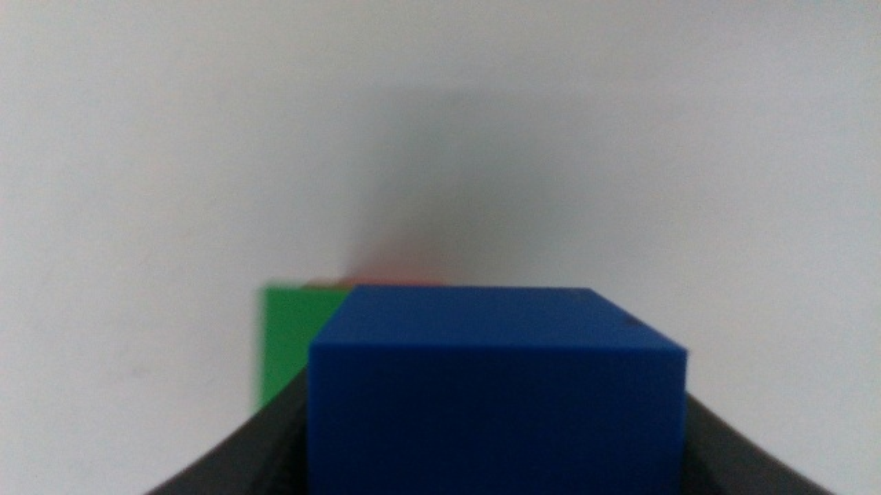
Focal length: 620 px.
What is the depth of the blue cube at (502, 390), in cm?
10.9
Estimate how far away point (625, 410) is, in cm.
10.8
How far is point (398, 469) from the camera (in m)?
0.11
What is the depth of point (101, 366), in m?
0.29
